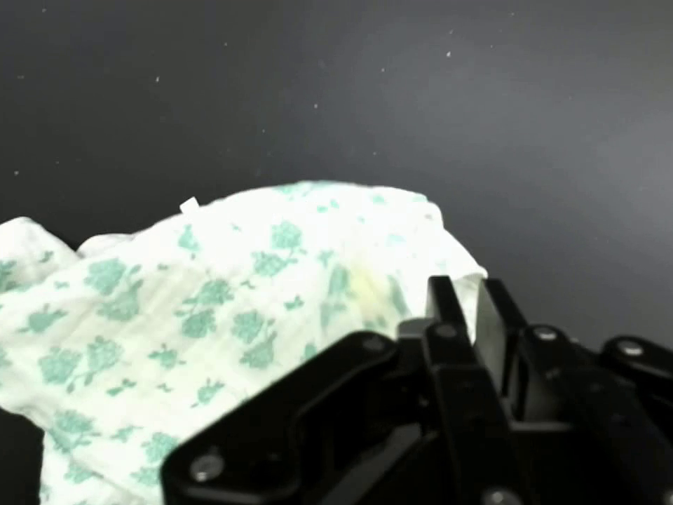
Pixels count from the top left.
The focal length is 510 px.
> Which one is closer up, point x=671, y=44 or point x=47, y=292?
point x=47, y=292
> Is point x=662, y=261 more distant from the camera than 20 centimetres? Write 1 for yes and 0 for no.
1
> In this picture, how far from the camera is point x=292, y=395? (in cm)
10.1 centimetres
> From where this photo was taken, how far away is point x=338, y=88? (in cm)
24.3 centimetres
> Guess how far point x=236, y=315 is from the lens. (in cm)
21.3 centimetres
> Give me the depth of point x=645, y=97. (in cm)
26.3 centimetres
